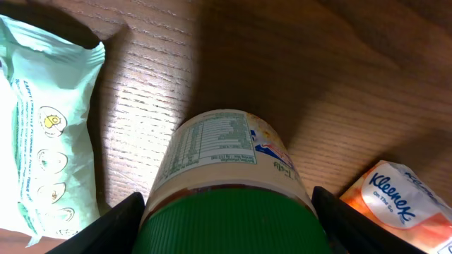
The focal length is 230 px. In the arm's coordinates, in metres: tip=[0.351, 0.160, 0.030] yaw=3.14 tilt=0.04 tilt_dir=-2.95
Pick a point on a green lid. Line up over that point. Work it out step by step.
Green lid: at (222, 221)
Going straight down, the gripper lands at: (220, 154)
Error right in the image: about -0.001 m
Error up in the image: about 0.022 m, after correcting for the viewing angle (in raw pixels, the point is below the landing spot)
Image right, in the arm's axes = (cos(yaw), sin(yaw)) = (cos(3.14), sin(3.14)) = (-1.000, 0.002)
Image up, in the arm's axes = (-sin(yaw), cos(yaw)) = (-0.002, -1.000)
Move = error right * image right + error up * image up = -0.001 * (-1.000, 0.002) + 0.022 * (-0.002, -1.000) = (0.001, -0.022) m
Goal = tip + move = (0.351, 0.160) + (0.001, -0.022) = (0.352, 0.138) m
Distance to move = sqrt(0.001^2 + (-0.022)^2) = 0.022 m
Lined up before moving (within 0.02 m)? 0.022 >= 0.02, so no
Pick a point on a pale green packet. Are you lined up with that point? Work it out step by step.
Pale green packet: at (51, 68)
Going straight down, the gripper lands at: (220, 154)
Error right in the image: about -0.066 m
Error up in the image: about 0.055 m
Image right, in the arm's axes = (cos(yaw), sin(yaw)) = (cos(3.14), sin(3.14)) = (-1.000, 0.002)
Image up, in the arm's axes = (-sin(yaw), cos(yaw)) = (-0.002, -1.000)
Move = error right * image right + error up * image up = -0.066 * (-1.000, 0.002) + 0.055 * (-0.002, -1.000) = (0.066, -0.055) m
Goal = tip + move = (0.351, 0.160) + (0.066, -0.055) = (0.417, 0.105) m
Distance to move = sqrt(0.066^2 + (-0.055)^2) = 0.086 m
Lined up (within 0.02 m)? 0.086 >= 0.02, so no
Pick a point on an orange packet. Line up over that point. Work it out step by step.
Orange packet: at (388, 195)
Going straight down, the gripper lands at: (220, 154)
Error right in the image: about 0.088 m
Error up in the image: about -0.012 m
Image right, in the arm's axes = (cos(yaw), sin(yaw)) = (cos(3.14), sin(3.14)) = (-1.000, 0.002)
Image up, in the arm's axes = (-sin(yaw), cos(yaw)) = (-0.002, -1.000)
Move = error right * image right + error up * image up = 0.088 * (-1.000, 0.002) + (-0.012) * (-0.002, -1.000) = (-0.088, 0.012) m
Goal = tip + move = (0.351, 0.160) + (-0.088, 0.012) = (0.263, 0.172) m
Distance to move = sqrt((-0.088)^2 + 0.012^2) = 0.089 m
Lined up before moving (within 0.02 m)? 0.089 >= 0.02, so no
